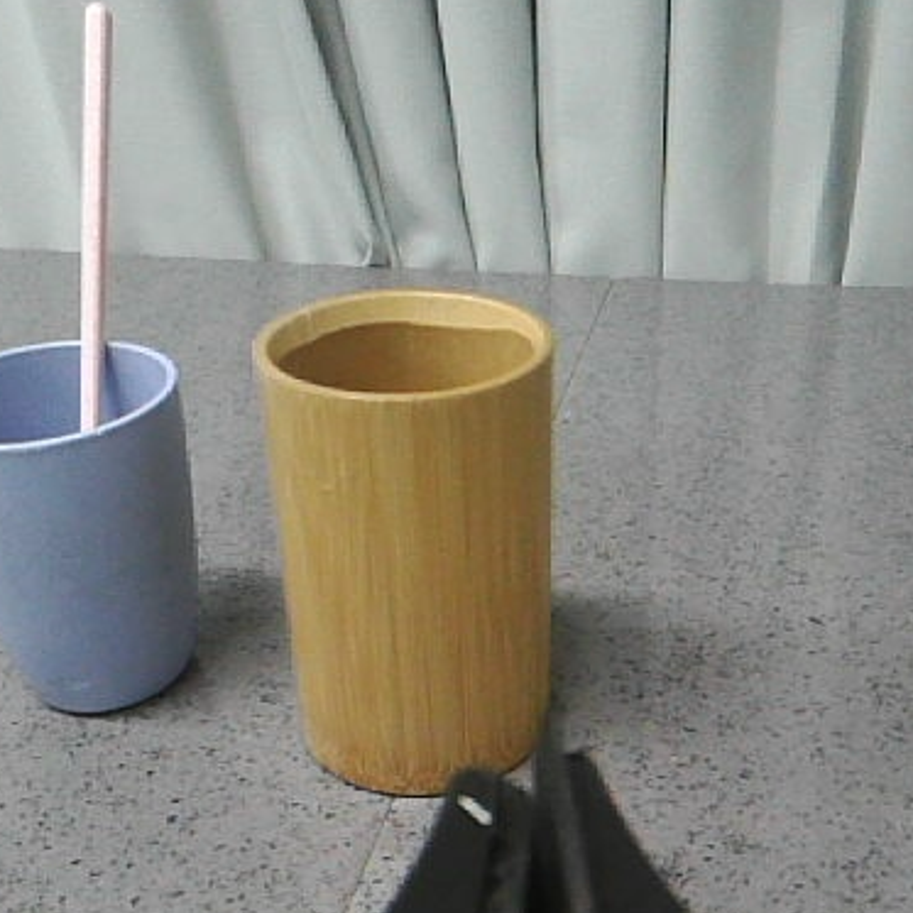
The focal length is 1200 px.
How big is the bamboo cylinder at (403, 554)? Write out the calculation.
Physical size ≈ 14.9 cm
Opposite edges: (403, 292), (403, 794)
Size in the image = 794 − 292 = 502 px
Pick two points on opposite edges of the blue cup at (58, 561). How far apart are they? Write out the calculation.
Physical size ≈ 11.9 cm
Opposite edges: (33, 347), (77, 712)
Size in the image = √((77 − 33)² + (712 − 347)²) = 368 px
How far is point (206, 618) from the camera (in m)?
0.443
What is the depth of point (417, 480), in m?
0.303
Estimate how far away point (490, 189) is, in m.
0.749
